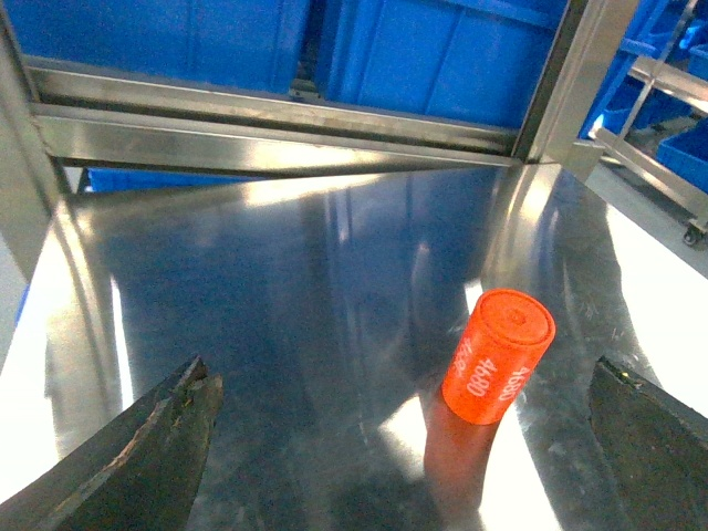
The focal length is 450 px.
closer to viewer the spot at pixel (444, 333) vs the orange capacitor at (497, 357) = orange capacitor at (497, 357)
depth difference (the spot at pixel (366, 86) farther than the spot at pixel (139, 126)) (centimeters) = 13
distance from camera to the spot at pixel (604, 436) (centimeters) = 10
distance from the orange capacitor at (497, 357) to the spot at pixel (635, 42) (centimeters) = 62
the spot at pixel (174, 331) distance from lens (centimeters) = 33
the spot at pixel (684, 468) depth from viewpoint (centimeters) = 7
